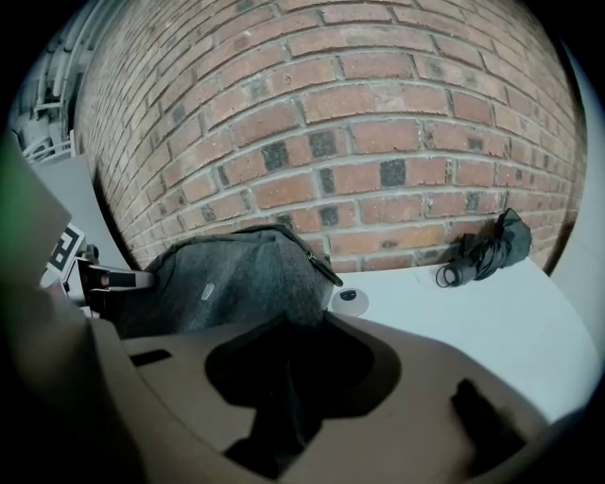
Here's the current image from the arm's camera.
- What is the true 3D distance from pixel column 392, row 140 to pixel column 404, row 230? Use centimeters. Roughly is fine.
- I get 15 centimeters.
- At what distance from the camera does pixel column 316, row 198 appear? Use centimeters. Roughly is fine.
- 23 centimeters or so.
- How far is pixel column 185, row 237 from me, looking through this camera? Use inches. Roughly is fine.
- Its depth is about 13 inches.
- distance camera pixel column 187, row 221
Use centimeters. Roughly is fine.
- Pixel column 187, row 221 sits about 31 centimeters away.
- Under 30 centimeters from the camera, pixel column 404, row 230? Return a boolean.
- True
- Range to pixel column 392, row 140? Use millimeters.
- Its depth is about 166 millimeters.
